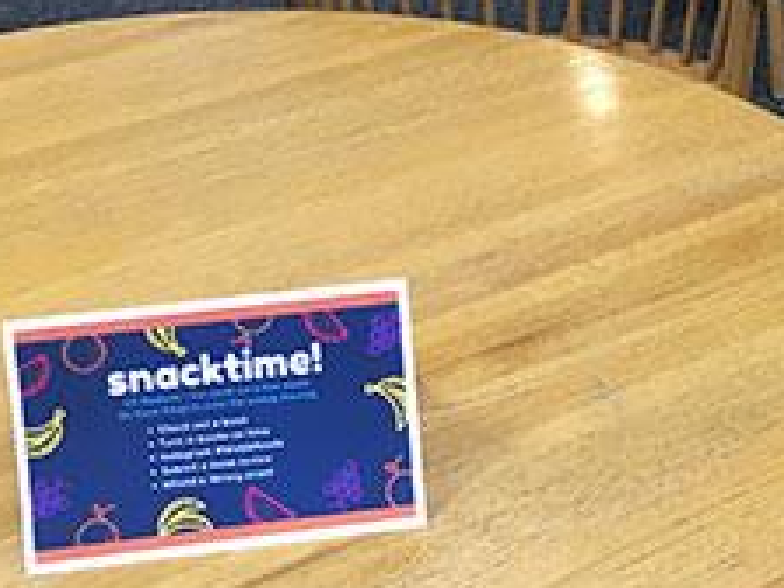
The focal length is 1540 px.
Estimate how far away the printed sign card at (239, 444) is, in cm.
85.3
